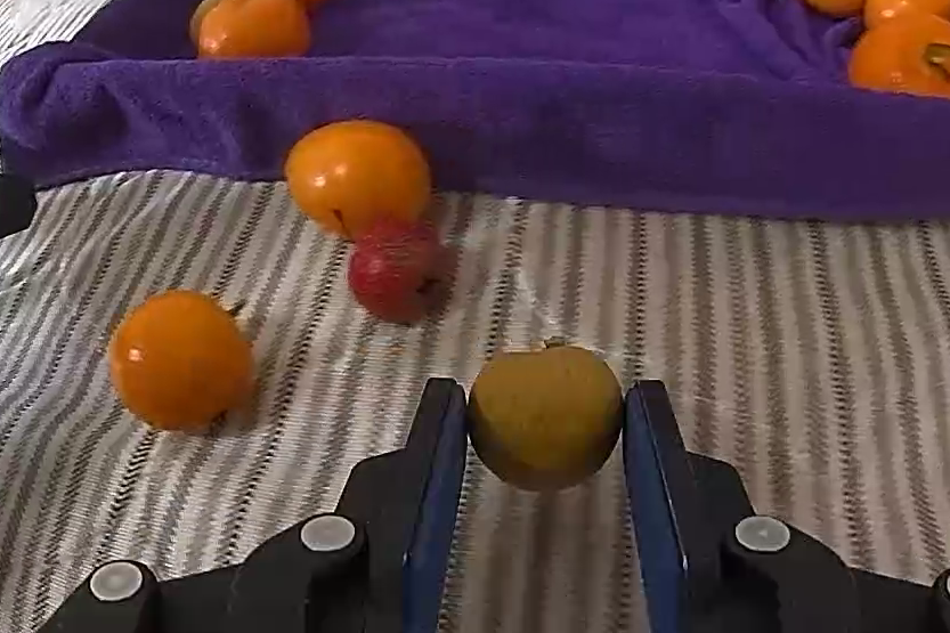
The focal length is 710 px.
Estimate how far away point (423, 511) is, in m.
0.084
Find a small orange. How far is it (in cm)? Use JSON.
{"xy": [178, 355], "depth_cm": 13.4}
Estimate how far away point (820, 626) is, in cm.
6.1
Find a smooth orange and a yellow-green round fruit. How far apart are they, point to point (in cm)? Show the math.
Smooth orange: at (349, 175), depth ≈ 16.6 cm
Yellow-green round fruit: at (545, 412), depth ≈ 11.2 cm
Difference in the image plane ≈ 6.3 cm
Depth difference = 16.6 − 11.2 = 5.4 cm
Total distance = √(difference in the image plane² + depth difference²) = √(6.3² + 5.4²) = 8.3 cm
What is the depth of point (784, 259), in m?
0.169
